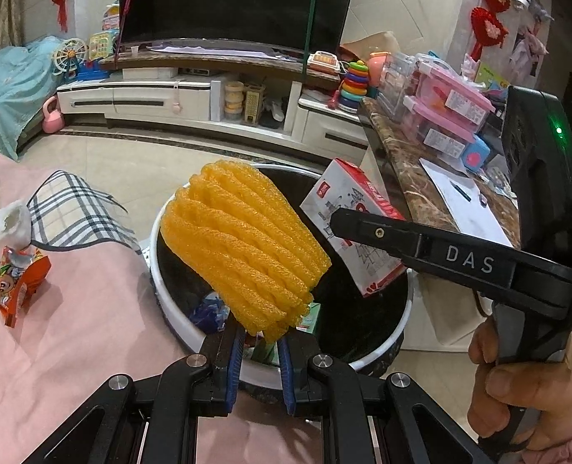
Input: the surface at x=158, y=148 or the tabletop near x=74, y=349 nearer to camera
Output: the tabletop near x=74, y=349
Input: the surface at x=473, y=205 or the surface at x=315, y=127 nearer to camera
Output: the surface at x=473, y=205
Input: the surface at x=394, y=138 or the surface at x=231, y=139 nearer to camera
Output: the surface at x=394, y=138
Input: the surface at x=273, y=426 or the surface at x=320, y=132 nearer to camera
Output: the surface at x=273, y=426
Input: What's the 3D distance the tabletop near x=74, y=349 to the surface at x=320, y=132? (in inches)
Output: 45.1 in
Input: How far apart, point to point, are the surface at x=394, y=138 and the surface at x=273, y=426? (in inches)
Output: 23.8 in
